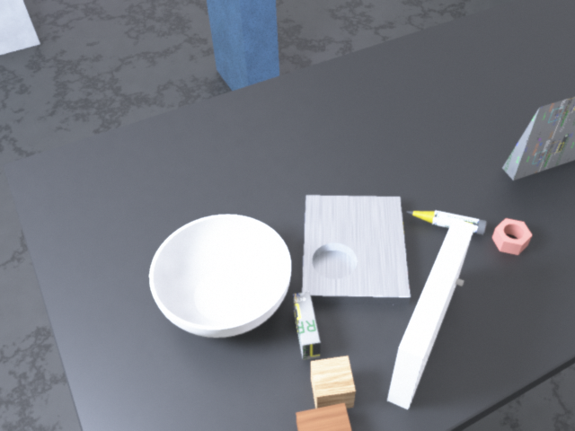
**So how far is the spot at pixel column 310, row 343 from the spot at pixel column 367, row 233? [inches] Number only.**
7.0

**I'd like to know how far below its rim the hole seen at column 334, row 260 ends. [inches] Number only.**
0.6

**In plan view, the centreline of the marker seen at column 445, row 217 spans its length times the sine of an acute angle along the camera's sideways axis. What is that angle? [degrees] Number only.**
70

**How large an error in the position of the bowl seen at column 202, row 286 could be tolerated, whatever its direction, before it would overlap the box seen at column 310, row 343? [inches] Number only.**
0.3

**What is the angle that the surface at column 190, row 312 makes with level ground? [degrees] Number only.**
32

